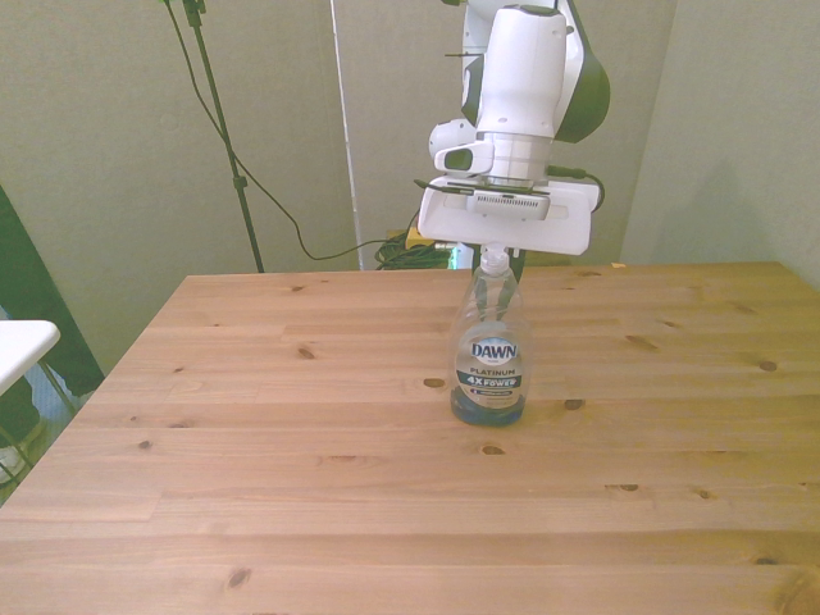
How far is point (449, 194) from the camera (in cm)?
58.5
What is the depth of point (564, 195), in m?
0.561
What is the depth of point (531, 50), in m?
0.504
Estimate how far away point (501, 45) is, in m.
0.515
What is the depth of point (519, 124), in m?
0.527
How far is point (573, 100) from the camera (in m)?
0.596
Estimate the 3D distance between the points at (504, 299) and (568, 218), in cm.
12.0
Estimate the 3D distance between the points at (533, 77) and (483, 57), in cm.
9.8
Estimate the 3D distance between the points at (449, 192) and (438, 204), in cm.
1.8
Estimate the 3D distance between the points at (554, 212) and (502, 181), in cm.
7.0
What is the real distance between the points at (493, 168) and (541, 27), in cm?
14.1
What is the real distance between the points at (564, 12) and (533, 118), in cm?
24.9
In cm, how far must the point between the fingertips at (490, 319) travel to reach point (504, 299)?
3.6
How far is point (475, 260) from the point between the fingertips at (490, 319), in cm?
8.1
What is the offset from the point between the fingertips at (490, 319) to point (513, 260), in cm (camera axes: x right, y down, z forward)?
2.2, -7.1, -3.7
